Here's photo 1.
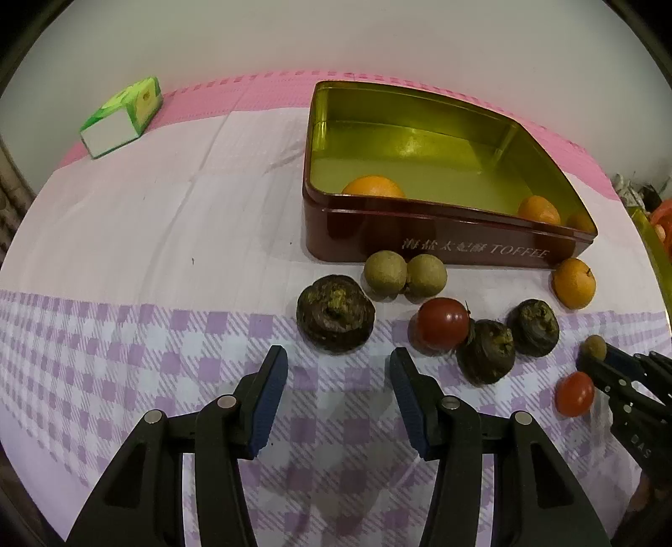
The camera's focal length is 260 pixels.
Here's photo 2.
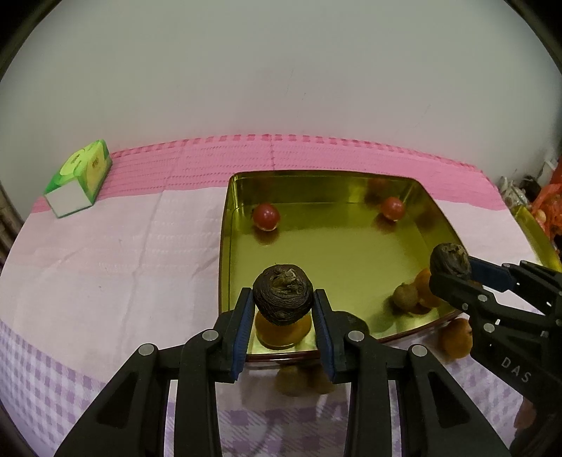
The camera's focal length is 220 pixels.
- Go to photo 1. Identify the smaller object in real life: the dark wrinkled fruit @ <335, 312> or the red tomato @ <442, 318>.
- the red tomato
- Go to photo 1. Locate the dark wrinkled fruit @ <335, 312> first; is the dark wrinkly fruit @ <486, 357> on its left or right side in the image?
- right
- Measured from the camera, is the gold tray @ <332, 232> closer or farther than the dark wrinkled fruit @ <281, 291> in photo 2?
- farther
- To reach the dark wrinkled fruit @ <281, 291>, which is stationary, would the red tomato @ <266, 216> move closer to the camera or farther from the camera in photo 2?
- closer
